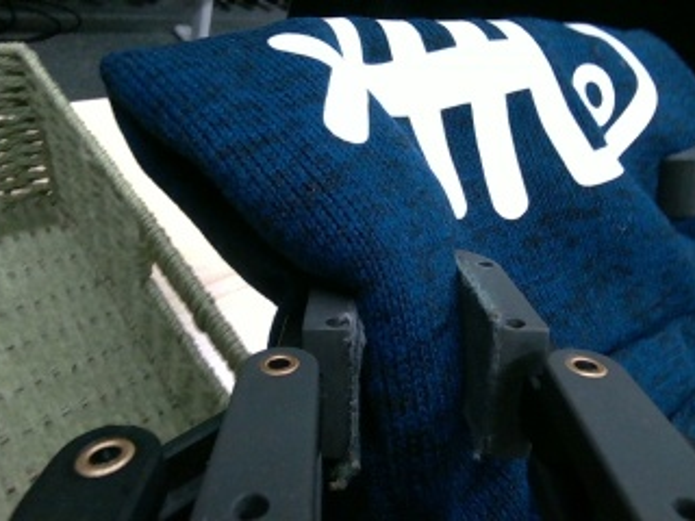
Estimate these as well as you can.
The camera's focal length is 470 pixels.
Q: Distance of the spot at pixel x=624, y=278 from the lens?
A: Approx. 15.2 cm
Q: Camera-to-spot at pixel x=307, y=107 range?
A: Approx. 8.7 cm
Q: how far away is the spot at pixel x=691, y=172 from the camera in this shot
A: Approx. 16.1 cm
Q: What's the camera's distance to the spot at pixel x=526, y=79?
A: Approx. 14.2 cm
Q: In this image, which is closer: the spot at pixel x=678, y=242 or the spot at pixel x=64, y=426?
A: The spot at pixel x=678, y=242
Q: please estimate depth for the spot at pixel x=352, y=196
A: Approx. 8.3 cm
